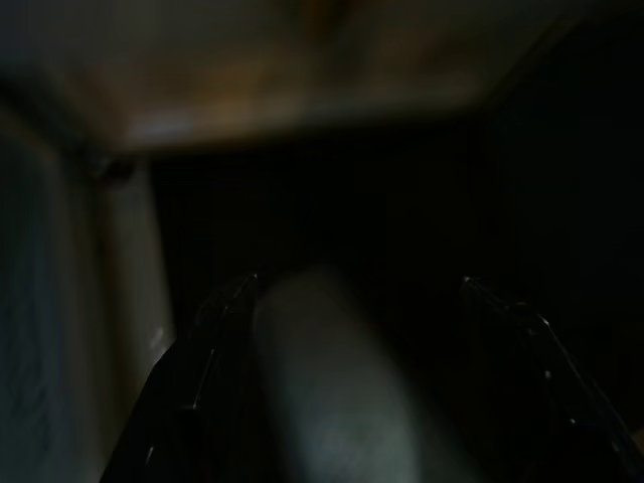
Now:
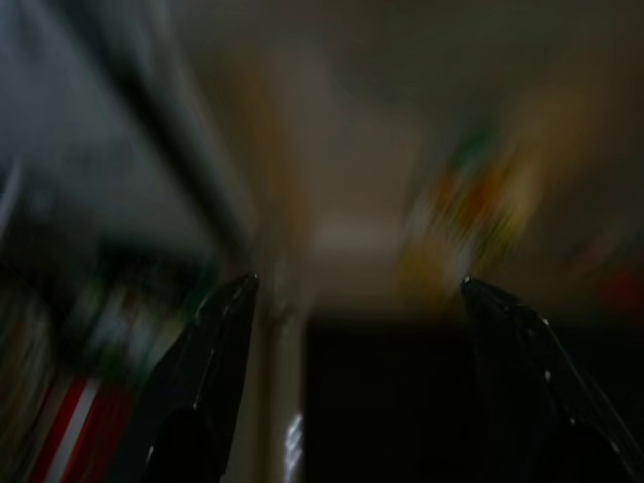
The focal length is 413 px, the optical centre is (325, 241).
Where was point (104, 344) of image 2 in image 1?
out of view
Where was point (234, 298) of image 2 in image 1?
on the gripper
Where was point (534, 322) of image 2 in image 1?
on the gripper
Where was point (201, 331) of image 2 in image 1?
on the gripper
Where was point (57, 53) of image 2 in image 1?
out of view
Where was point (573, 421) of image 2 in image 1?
on the gripper
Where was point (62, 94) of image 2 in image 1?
out of view
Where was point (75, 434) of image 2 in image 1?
out of view
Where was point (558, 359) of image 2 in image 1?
on the gripper
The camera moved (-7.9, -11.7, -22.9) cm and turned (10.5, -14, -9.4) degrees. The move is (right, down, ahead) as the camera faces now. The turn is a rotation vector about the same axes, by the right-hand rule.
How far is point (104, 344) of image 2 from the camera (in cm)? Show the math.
Match in image 1: out of view, so can't triangulate
Depth ≈ 45.3 cm
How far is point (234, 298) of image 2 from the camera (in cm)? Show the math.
Match in image 1: it moves with the camera, so can't triangulate
Depth ≈ 9.3 cm
